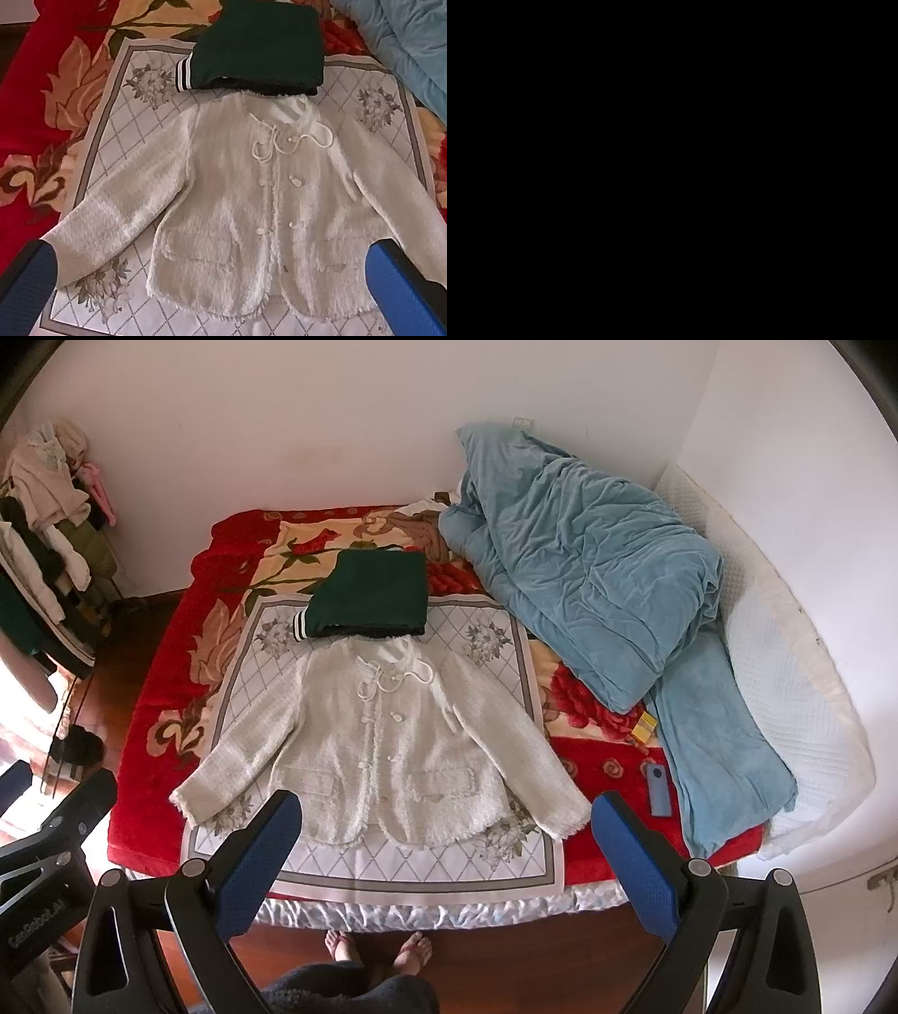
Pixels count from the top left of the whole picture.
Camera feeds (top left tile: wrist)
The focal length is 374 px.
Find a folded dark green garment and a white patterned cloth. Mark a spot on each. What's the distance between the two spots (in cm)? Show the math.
Folded dark green garment: pixel (262, 48), depth ≈ 89.7 cm
White patterned cloth: pixel (110, 97), depth ≈ 94.4 cm
Difference across the image ≈ 40.4 cm
Depth difference = 94.4 - 89.7 = 4.7 cm
Distance = √(difference across the image² + depth difference²) = √(40.4² + 4.7²) = 40.7 cm
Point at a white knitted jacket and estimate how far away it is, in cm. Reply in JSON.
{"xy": [256, 200], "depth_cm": 77.6}
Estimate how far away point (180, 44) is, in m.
1.05
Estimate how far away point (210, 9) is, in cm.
113.3
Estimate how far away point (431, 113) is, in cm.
90.2
